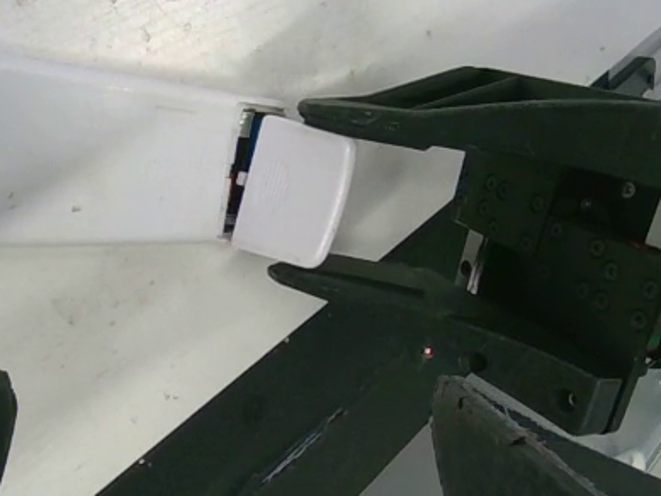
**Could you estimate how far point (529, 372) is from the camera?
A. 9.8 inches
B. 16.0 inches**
A.

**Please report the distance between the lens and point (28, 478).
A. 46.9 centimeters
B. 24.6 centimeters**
B.

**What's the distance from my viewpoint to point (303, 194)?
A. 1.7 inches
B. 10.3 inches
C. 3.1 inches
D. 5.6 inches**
B.

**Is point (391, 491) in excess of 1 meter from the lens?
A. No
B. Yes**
A.

